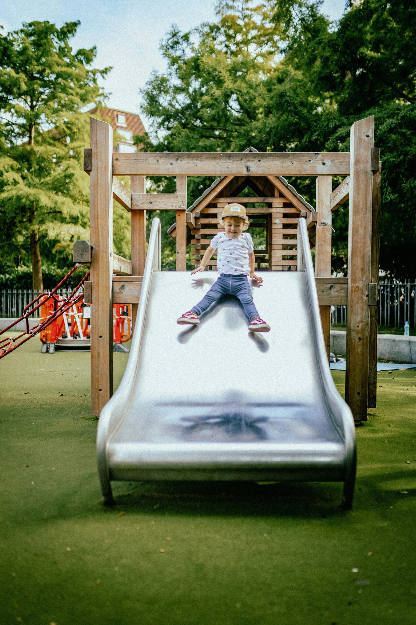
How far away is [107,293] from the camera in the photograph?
4.82 meters

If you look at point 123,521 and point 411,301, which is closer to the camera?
point 123,521

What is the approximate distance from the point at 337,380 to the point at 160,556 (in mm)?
5960

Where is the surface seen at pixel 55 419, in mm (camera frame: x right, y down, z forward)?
(-1544, 1084, 5049)

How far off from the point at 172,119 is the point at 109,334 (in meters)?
21.0

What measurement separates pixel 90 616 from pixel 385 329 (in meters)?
16.0

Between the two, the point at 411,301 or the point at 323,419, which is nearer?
the point at 323,419

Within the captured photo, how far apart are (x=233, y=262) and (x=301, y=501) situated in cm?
257

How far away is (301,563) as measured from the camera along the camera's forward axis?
7.24 feet

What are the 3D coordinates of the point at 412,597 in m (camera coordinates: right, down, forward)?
(0.80, 1.11, 1.94)

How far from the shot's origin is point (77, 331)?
44.8 feet

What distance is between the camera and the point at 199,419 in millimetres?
3173

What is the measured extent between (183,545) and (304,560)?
565mm

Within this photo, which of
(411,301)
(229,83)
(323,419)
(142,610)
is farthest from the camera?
(229,83)

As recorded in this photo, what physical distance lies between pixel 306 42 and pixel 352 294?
1368cm

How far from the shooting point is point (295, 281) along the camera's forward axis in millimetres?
4908

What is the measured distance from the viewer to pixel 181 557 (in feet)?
7.42

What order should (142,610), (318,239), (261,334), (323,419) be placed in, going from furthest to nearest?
(318,239), (261,334), (323,419), (142,610)

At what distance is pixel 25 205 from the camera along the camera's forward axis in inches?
845

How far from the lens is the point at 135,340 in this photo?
3.96 metres

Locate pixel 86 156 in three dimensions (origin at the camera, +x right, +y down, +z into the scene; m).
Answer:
(-1.19, -1.52, 4.85)

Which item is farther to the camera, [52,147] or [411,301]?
[52,147]

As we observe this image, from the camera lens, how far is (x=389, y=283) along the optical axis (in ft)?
50.5
